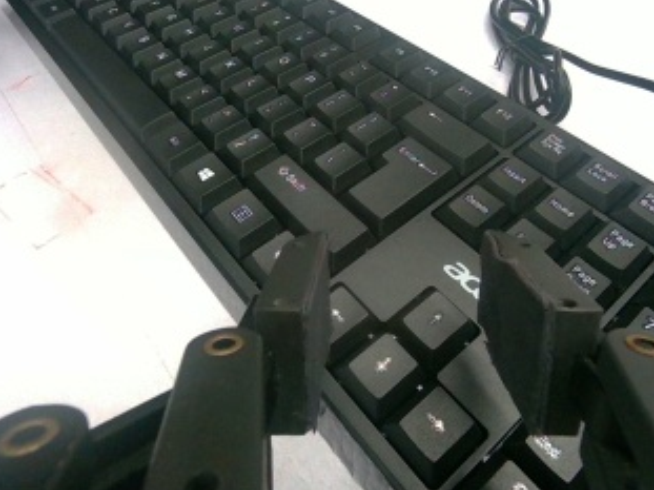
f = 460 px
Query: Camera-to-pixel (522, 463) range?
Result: ~102 millimetres
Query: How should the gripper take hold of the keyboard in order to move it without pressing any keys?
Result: It should grasp the keyboard by its outer frame, keeping the jaws clear of the keys.
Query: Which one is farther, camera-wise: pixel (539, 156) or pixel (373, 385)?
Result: pixel (539, 156)
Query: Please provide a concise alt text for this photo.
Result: Two dark gripper jaws are positioned above the arrow-key area of a black Acer keyboard on a white surface.
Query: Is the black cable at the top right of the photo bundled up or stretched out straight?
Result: Most of the visible cable is gathered into a looped bundle, with a length trailing off to the right.
